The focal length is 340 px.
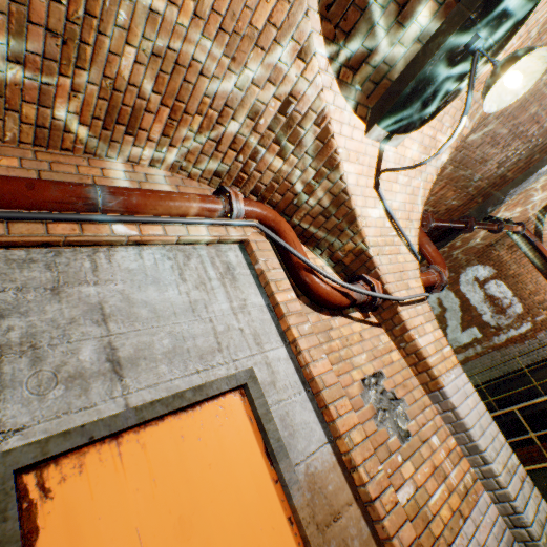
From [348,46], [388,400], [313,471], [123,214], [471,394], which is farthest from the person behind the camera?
[471,394]

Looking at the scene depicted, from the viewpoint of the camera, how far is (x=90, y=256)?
6.57 ft

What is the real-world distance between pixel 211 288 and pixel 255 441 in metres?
0.99

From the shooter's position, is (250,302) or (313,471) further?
(250,302)

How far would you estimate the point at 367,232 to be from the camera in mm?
3099

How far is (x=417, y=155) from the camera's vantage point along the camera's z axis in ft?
11.7

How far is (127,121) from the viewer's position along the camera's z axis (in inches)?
94.3

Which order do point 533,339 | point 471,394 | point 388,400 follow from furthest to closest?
point 533,339
point 471,394
point 388,400

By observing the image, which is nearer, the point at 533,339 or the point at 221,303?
the point at 221,303

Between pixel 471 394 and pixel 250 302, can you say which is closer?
pixel 250 302

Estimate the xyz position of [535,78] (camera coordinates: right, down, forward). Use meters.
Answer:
(1.90, -1.42, 2.30)

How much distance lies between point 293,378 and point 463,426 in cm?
172

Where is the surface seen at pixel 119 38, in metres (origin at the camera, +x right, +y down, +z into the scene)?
(-0.89, -1.36, 1.94)

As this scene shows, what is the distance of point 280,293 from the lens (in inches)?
100

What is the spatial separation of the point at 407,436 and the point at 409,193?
242 cm

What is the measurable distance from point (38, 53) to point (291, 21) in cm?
148

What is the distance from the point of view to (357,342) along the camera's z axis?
297 cm

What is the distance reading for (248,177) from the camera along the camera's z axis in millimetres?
3009

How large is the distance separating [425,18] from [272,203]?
1821 millimetres

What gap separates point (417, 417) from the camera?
112 inches

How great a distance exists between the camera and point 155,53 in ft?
6.79

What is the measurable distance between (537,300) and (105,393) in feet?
39.8

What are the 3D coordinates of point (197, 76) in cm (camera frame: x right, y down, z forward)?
(-51, -135, 227)
